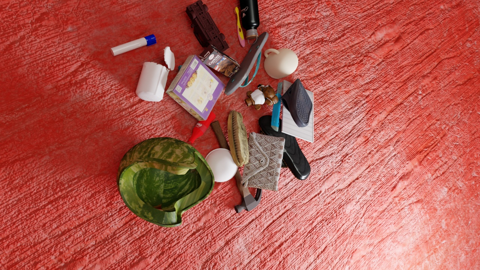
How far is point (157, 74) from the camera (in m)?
0.963
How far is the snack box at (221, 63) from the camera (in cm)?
108.7
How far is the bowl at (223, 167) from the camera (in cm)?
109.6
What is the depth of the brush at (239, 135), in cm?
112.1
